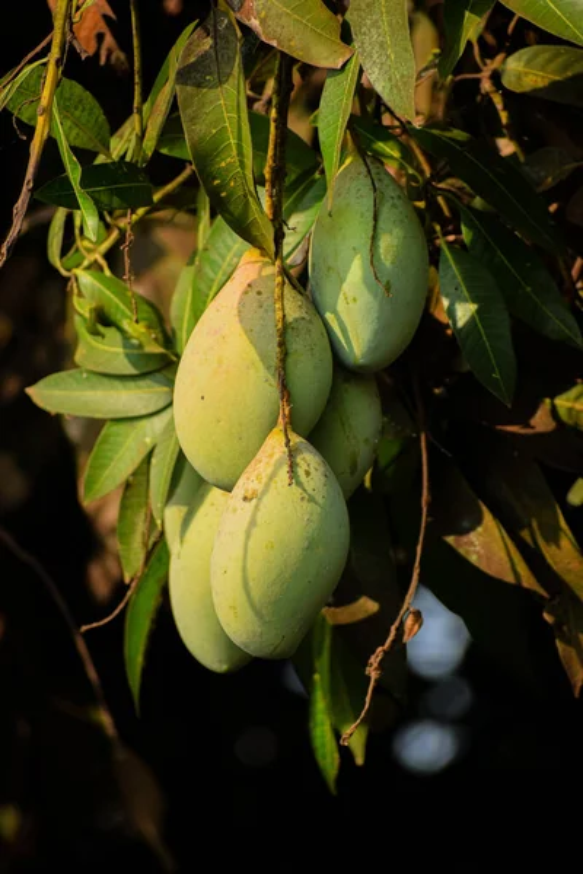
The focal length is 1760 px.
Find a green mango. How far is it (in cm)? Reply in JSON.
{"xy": [247, 373], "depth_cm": 81.9}
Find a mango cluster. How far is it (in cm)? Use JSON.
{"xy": [331, 437], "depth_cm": 86.0}
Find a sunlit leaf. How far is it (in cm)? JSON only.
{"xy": [143, 616], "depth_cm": 105.8}
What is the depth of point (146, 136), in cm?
87.3
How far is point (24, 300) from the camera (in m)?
1.451
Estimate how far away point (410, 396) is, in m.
0.983
